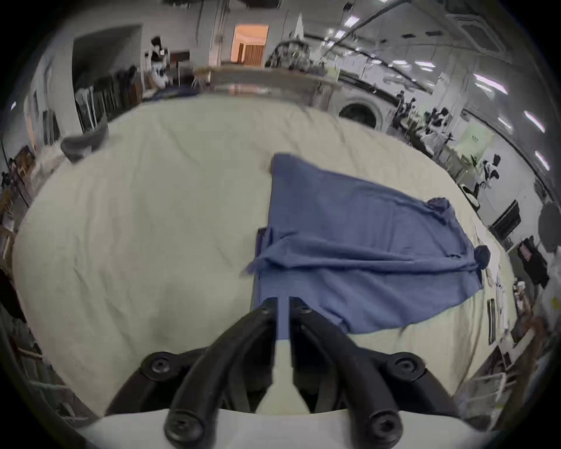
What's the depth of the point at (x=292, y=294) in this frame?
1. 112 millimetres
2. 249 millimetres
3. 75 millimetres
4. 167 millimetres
4
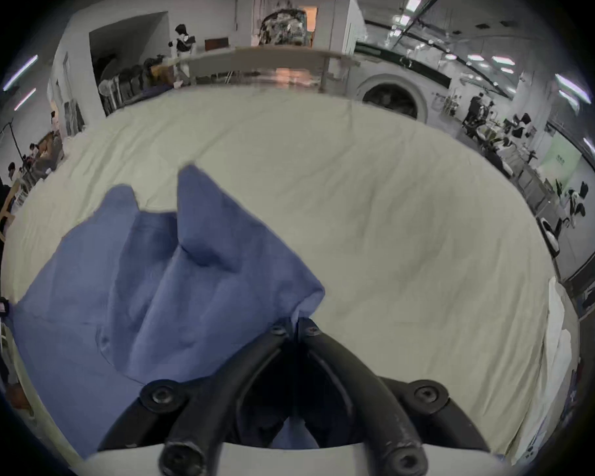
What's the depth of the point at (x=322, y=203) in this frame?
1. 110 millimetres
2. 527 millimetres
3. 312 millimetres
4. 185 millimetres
4
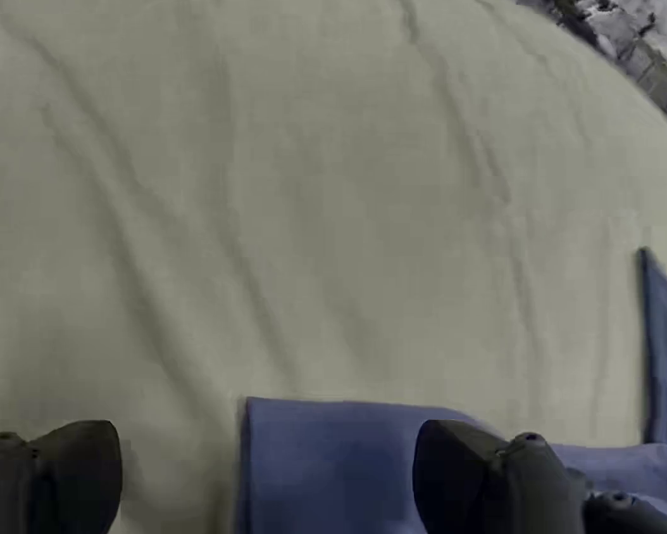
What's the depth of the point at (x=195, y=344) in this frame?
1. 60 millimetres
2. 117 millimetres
2
